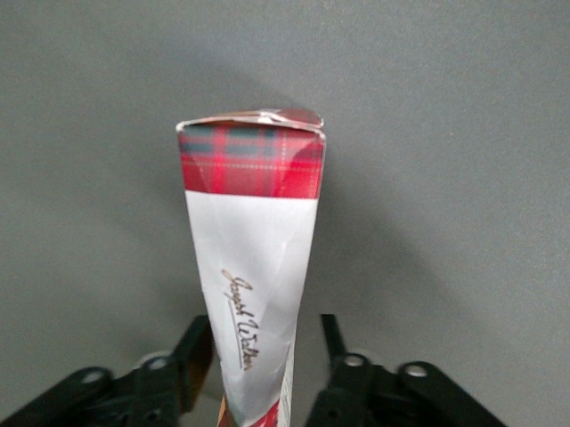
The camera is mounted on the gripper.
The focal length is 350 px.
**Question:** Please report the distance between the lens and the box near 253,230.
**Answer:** 9.6 centimeters

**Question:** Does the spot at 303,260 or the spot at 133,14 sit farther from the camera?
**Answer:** The spot at 133,14

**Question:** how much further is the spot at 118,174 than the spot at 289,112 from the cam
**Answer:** 3.5 centimeters

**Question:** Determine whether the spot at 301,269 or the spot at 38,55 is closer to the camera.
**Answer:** The spot at 301,269

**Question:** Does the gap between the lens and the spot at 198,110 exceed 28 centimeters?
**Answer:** No

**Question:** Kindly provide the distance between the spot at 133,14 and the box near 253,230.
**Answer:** 15.7 centimeters

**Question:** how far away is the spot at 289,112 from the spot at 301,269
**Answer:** 9.6 centimeters

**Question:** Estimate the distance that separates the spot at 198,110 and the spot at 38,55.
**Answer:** 9.4 centimeters

